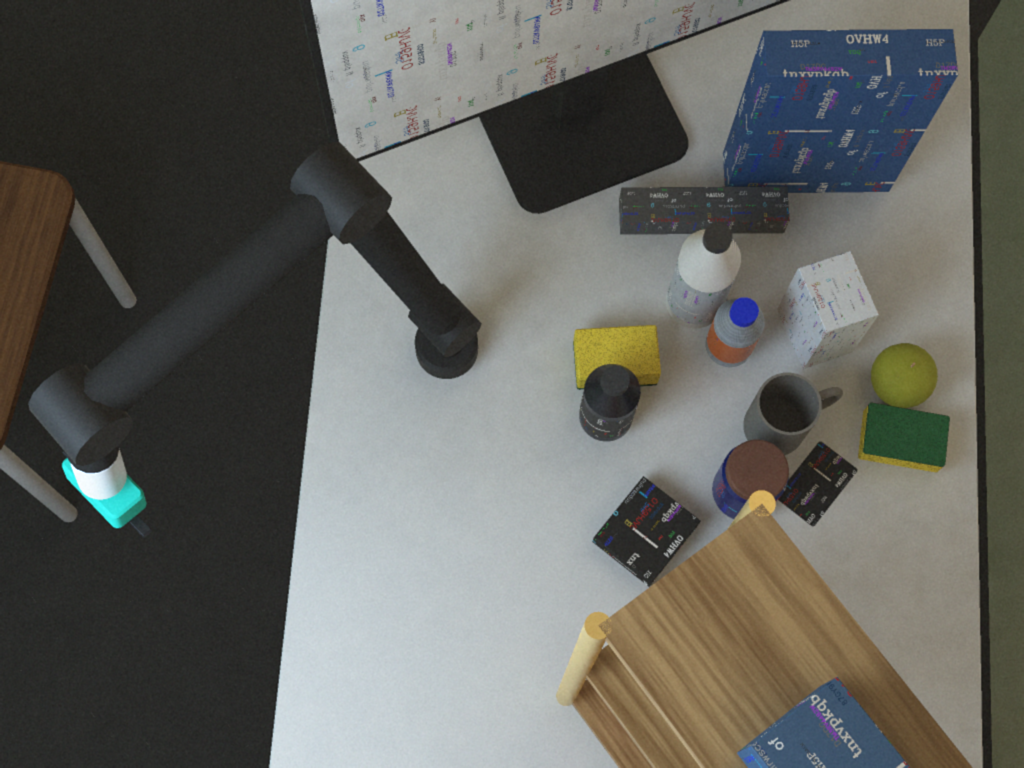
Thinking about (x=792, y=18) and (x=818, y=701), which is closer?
(x=818, y=701)

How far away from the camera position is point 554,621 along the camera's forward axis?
172.9cm

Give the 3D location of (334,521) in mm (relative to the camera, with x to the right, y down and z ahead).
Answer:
(-197, 153, 1758)

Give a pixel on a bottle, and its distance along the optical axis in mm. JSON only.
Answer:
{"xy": [734, 332], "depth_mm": 1732}

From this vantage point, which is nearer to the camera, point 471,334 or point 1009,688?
point 471,334

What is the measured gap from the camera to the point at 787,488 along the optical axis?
1.777 m

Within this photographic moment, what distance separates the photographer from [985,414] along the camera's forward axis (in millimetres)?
2678

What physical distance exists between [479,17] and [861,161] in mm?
509

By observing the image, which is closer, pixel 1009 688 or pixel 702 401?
pixel 702 401

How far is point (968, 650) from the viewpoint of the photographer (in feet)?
5.667

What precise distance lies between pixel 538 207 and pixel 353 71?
0.379m

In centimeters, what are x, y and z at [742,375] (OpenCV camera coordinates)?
(26.4, -1.0, 181.6)

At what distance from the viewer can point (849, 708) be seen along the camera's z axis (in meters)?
1.137

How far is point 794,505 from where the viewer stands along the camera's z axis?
1.771 metres

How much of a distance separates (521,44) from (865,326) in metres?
0.483

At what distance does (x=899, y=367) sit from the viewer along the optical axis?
1.752m

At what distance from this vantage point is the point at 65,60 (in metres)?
2.848

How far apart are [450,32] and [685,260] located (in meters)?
0.356
